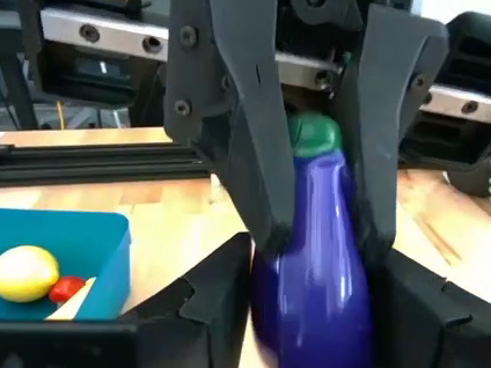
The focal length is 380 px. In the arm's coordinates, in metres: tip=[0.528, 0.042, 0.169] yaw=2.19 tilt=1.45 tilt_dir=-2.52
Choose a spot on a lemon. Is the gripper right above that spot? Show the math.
Lemon: pixel (24, 270)
Where the gripper would land: (303, 248)
Gap right in the picture ≈ -0.191 m
Gap up in the picture ≈ 0.128 m (measured parallel to the ground, though from here the point appears below the landing spot)
Picture right, in the arm's axes = (cos(yaw), sin(yaw)) = (cos(2.19), sin(2.19)) = (-0.580, 0.814)
Picture up, in the arm's axes = (-sin(yaw), cos(yaw)) = (-0.814, -0.580)
Move = gap right × picture right + gap up × picture up = -0.191 × (-0.580, 0.814) + 0.128 × (-0.814, -0.580) = (0.007, -0.230) m
Target = tip + move = (0.528, 0.042) + (0.007, -0.230) = (0.535, -0.188) m
Distance to move = √(0.007² + (-0.230)²) = 0.230 m
Lined up (within 0.02 m)? 0.230 ≥ 0.02, so no
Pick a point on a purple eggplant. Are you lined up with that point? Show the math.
Purple eggplant: pixel (313, 324)
Where the gripper would land: (303, 248)
Gap right in the picture ≈ -0.001 m
Gap up in the picture ≈ -0.036 m
Picture right, in the arm's axes = (cos(yaw), sin(yaw)) = (cos(2.19), sin(2.19)) = (-0.580, 0.814)
Picture up, in the arm's axes = (-sin(yaw), cos(yaw)) = (-0.814, -0.580)
Move = gap right × picture right + gap up × picture up = -0.001 × (-0.580, 0.814) + (-0.036) × (-0.814, -0.580) = (0.030, 0.020) m
Target = tip + move = (0.528, 0.042) + (0.030, 0.020) = (0.558, 0.062) m
Distance to move = √(0.030² + 0.020²) = 0.036 m
Lined up (within 0.02 m)? 0.036 ≥ 0.02, so no
